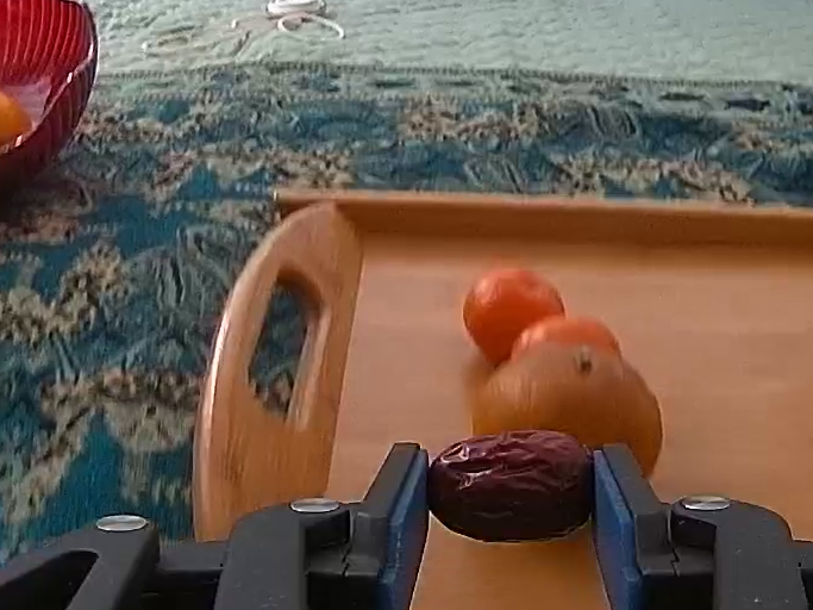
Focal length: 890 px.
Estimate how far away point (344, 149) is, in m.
0.525
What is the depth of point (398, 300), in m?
0.354
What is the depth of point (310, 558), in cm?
10.0
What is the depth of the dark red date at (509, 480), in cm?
15.0
